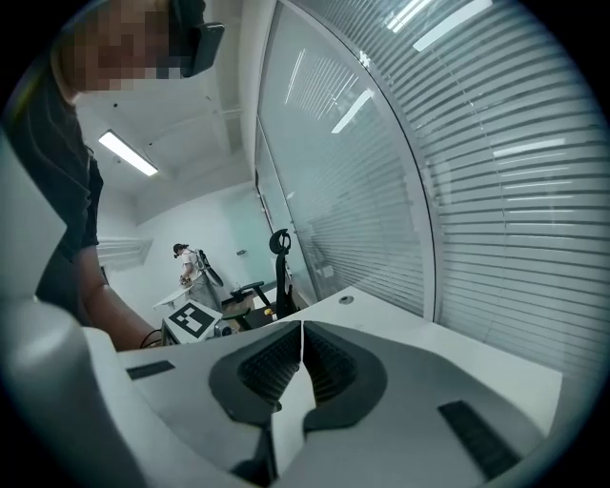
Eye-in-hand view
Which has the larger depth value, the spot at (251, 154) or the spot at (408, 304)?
The spot at (251, 154).
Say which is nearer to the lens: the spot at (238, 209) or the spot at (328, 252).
The spot at (328, 252).
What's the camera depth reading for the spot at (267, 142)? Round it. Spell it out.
One hundred twelve centimetres.
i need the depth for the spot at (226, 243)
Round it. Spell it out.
Two hundred sixty centimetres.
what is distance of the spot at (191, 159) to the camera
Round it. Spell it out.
Two hundred twenty-three centimetres.
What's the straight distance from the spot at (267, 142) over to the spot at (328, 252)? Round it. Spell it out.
One hundred twelve centimetres.
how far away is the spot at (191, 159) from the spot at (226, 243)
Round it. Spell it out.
One hundred ninety-four centimetres.
